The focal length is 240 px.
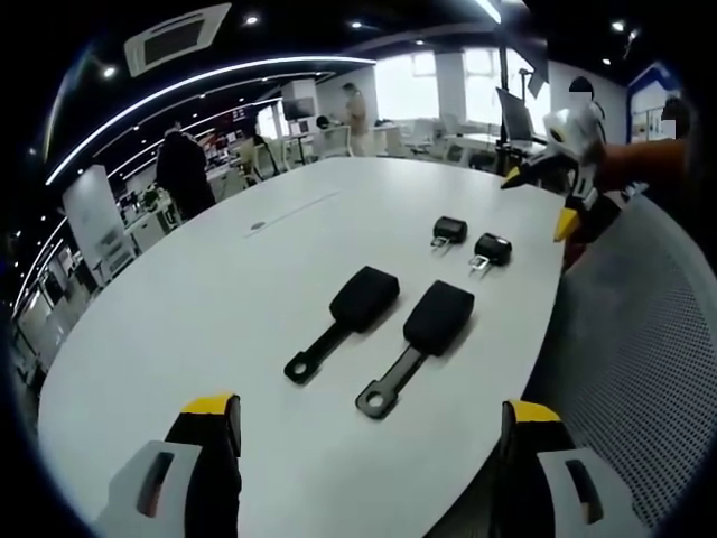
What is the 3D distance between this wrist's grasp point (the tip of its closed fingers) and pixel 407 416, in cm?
8.8

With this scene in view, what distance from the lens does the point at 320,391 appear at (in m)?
0.206

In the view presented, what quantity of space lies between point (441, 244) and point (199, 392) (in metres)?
0.392

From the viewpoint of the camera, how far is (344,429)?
176 millimetres

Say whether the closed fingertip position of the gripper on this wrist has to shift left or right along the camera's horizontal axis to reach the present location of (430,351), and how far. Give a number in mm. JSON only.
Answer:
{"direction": "right", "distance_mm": 56}

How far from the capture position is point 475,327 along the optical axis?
238mm

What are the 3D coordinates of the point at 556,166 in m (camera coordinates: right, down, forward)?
(0.286, -0.182, 0.245)

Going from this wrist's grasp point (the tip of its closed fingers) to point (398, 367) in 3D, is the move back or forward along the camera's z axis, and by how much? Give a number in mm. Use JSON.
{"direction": "forward", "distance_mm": 97}

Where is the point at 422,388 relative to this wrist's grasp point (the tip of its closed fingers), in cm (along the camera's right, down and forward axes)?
(4.6, 3.4, 8.2)

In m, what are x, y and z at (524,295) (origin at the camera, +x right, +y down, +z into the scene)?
(0.201, 0.013, 0.260)

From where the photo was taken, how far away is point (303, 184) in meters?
0.717

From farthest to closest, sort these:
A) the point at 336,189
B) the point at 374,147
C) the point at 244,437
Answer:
the point at 374,147, the point at 336,189, the point at 244,437

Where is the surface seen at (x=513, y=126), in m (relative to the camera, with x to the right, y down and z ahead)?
(0.660, -0.725, 0.752)

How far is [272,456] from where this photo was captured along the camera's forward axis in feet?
0.515

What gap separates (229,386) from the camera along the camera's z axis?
0.697ft

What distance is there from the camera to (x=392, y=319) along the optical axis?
0.855ft

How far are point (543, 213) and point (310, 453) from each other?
61.9 centimetres

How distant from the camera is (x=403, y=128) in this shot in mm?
3558

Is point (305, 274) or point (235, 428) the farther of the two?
point (305, 274)

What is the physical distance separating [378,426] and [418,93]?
15.339 feet

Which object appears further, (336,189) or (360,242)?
(336,189)

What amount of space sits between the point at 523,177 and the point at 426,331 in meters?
0.280

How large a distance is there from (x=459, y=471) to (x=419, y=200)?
0.502 meters

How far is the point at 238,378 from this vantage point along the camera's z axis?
220mm

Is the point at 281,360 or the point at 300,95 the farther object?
the point at 300,95

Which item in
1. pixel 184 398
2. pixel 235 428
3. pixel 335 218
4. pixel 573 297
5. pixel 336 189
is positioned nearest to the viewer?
pixel 235 428

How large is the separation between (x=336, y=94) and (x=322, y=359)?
552.7 cm
